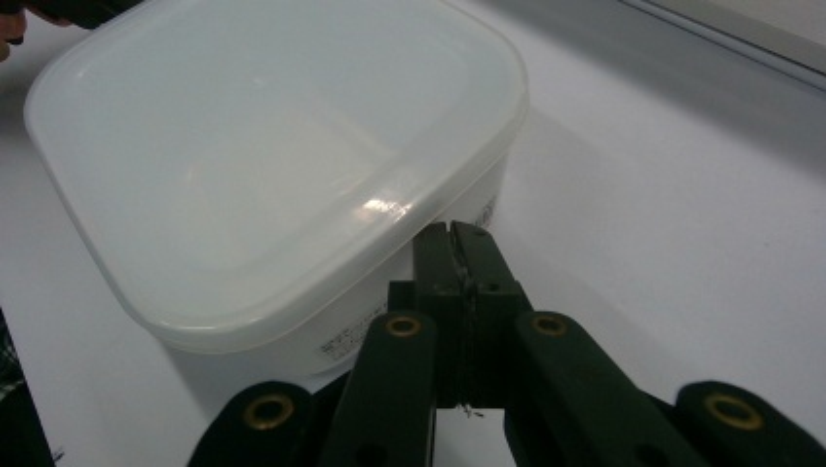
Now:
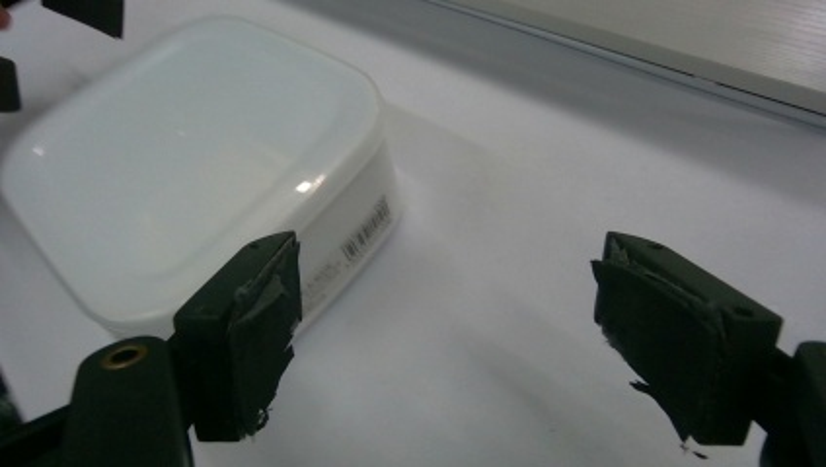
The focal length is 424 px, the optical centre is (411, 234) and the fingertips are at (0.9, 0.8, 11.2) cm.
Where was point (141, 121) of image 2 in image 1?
[209, 60]
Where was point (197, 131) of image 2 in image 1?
[281, 85]
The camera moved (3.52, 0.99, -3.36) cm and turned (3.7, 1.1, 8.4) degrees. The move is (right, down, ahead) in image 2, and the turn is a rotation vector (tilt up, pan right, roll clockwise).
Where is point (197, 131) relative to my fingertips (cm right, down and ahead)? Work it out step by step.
In image 1: (281, 85)
Lens distortion: small
With the camera's turn undone = (281, 85) rotated by (-3.7, -1.1, -8.4) degrees = (256, 135)
Parallax in x = 256 - 197 = 59 px
Pixels from centre = 256 - 411 = -155 px
Depth = (focal length · move right - pixels from centre · move ahead) / parallax = (424 · 3.52 - (-155) · (-3.36)) / 59 = (1492.48 - 520.8) / 59 = 971.68 / 59 = 16.5 cm
Right of the camera = (x - centre x) · depth / focal length = (197 - 411) · 16.5 / 424 = -8.3 cm
Down from the camera = (y - centre y) · depth / focal length = (131 - 234) · 16.5 / 424 = -4.0 cm
Offset = (right, down, depth) - fingertips = (-8.3, -4.0, 16.5) - (0.9, 0.8, 11.2) = (-9.2, -4.8, 5.3) cm
Between the fingers? no
